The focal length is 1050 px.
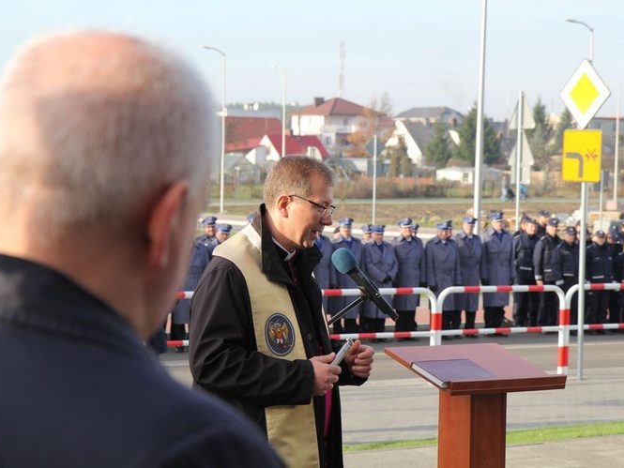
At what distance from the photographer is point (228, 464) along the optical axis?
3.96ft

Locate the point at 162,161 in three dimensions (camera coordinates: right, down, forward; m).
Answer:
(-0.18, -0.09, 1.25)

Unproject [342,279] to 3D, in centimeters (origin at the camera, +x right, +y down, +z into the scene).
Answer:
(51, 76, 1743)

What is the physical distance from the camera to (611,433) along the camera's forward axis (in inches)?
346

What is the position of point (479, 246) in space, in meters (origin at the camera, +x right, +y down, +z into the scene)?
(2.95, 0.22, 18.55)

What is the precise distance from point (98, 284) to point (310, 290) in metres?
2.98

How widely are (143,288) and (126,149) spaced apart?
179 millimetres

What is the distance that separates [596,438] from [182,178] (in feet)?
25.7

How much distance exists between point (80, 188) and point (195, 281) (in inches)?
580

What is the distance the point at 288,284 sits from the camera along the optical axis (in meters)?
4.08

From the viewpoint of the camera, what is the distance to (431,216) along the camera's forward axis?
52219mm

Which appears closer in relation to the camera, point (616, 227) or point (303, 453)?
point (303, 453)

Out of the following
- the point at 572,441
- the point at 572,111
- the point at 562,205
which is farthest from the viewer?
the point at 562,205

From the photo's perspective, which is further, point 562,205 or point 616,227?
point 562,205

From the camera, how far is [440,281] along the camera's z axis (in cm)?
1791

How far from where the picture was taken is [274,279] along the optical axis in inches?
158

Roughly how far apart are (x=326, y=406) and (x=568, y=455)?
419 centimetres

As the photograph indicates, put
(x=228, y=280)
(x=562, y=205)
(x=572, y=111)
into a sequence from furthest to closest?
(x=562, y=205)
(x=572, y=111)
(x=228, y=280)

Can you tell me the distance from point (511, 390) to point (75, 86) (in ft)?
12.9

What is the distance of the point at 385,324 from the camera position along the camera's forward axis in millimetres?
18128

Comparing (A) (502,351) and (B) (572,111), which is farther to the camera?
(B) (572,111)

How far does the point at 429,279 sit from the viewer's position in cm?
1792

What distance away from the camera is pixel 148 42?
4.33 feet
